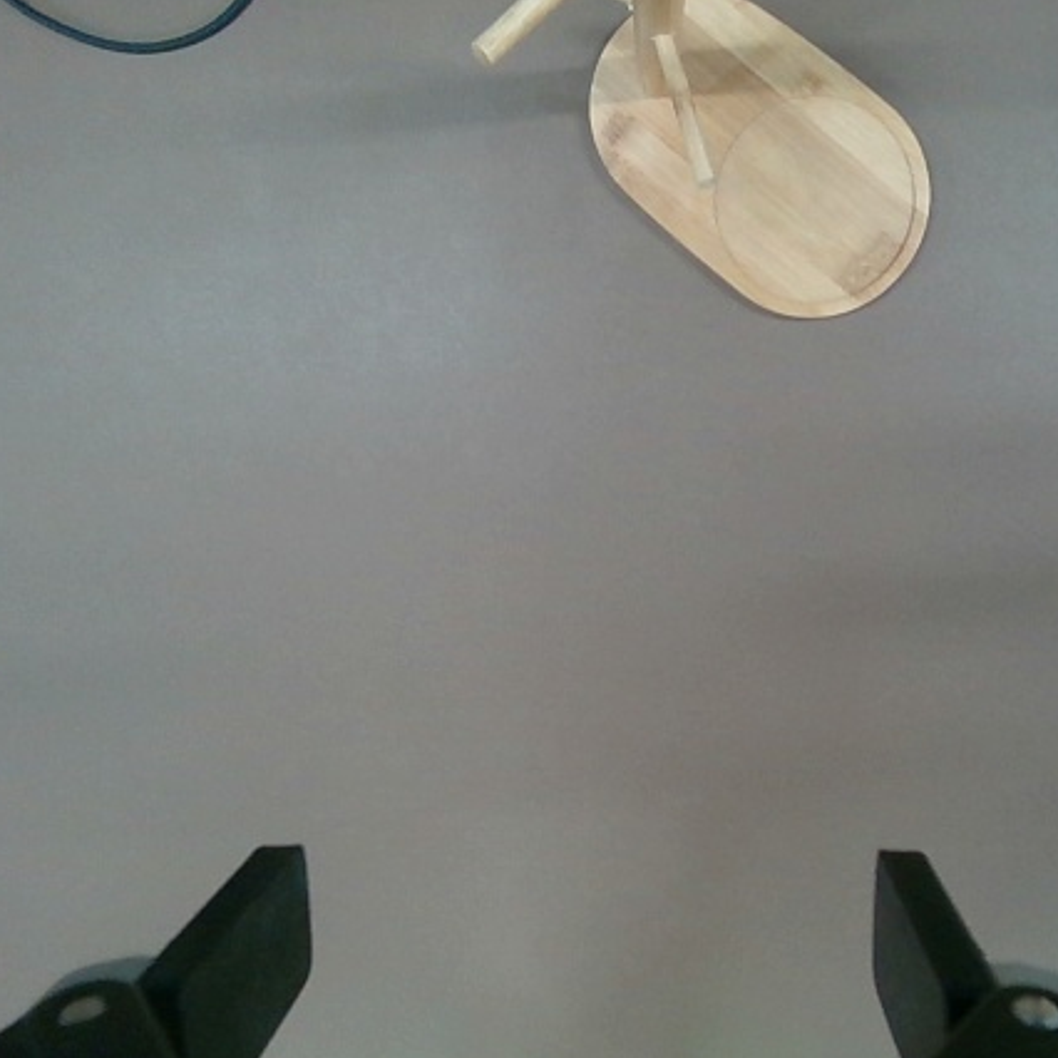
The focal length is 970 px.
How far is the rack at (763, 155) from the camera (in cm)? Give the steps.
Actual size: about 12.9 cm
Opposite edges: (616, 181), (770, 16)
Size in pixels = sqrt((770 - 616)^2 + (181 - 16)^2) = 226 px
Depth = focal length * actual size / size in pixels = 970 * 12.9 / 226 = 55.4 cm
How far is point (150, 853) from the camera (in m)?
0.663
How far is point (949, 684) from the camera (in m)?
0.637
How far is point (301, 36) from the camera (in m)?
0.567
